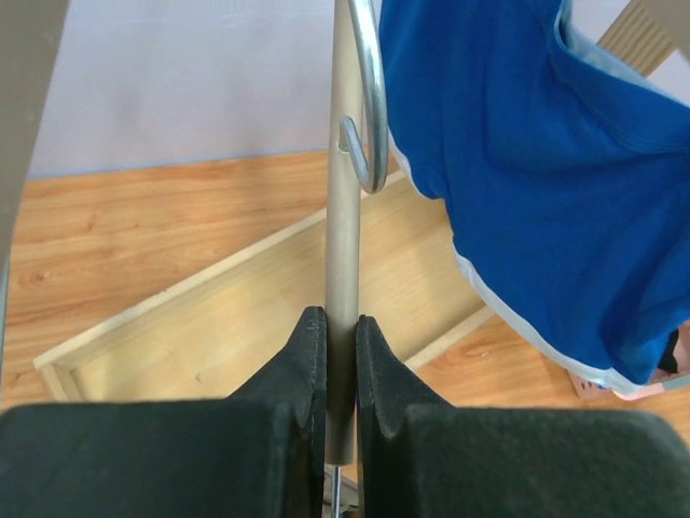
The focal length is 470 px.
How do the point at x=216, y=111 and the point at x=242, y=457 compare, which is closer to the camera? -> The point at x=242, y=457.
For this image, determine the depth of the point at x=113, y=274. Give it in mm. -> Approx. 597 mm.
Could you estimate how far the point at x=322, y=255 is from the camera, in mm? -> Approx. 636 mm.
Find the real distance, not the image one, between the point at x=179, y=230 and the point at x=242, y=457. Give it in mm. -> Approx. 639 mm.
